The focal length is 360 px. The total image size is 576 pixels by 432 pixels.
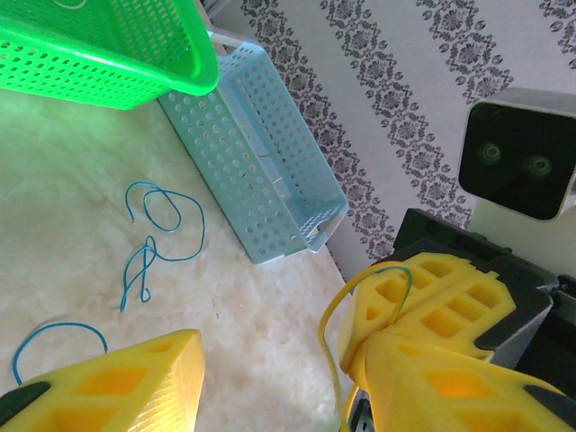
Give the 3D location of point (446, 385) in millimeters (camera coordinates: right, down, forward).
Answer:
(35, 35, 74)

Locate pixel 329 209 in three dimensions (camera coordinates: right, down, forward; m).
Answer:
(0.077, -0.016, 0.571)

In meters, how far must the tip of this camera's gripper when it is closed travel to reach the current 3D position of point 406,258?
0.07

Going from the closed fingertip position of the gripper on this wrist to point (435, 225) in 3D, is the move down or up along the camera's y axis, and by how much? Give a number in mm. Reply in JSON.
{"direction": "up", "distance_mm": 31}

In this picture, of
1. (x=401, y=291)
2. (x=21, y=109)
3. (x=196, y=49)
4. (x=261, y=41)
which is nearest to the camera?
(x=401, y=291)

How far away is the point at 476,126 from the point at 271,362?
0.33m

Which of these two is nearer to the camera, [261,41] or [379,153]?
[379,153]

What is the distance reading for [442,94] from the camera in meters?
0.58

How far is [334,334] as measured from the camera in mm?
536

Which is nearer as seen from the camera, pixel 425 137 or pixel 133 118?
pixel 133 118

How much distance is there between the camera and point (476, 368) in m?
0.07

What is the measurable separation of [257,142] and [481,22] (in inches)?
15.44

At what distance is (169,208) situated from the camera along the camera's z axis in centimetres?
36.6

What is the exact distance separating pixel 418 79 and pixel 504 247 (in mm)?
519

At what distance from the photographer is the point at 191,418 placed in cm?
8.5

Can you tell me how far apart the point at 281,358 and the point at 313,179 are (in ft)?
0.94

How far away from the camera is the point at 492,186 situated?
14.5 centimetres

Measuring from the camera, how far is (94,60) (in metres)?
0.23

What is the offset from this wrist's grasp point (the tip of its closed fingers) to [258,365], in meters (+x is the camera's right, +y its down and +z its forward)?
(-0.026, 0.122, 0.282)

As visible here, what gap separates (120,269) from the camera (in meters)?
0.29

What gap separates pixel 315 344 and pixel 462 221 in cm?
34.3

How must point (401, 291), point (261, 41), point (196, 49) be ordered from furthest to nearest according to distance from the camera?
point (261, 41) > point (196, 49) > point (401, 291)

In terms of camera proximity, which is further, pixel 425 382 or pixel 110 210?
pixel 110 210

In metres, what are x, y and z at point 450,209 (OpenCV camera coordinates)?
(0.295, -0.017, 0.618)

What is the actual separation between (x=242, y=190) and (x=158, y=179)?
0.09m

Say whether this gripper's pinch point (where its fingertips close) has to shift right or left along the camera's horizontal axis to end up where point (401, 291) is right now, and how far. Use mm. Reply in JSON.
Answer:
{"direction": "right", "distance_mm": 42}

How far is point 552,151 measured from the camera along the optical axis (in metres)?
0.12
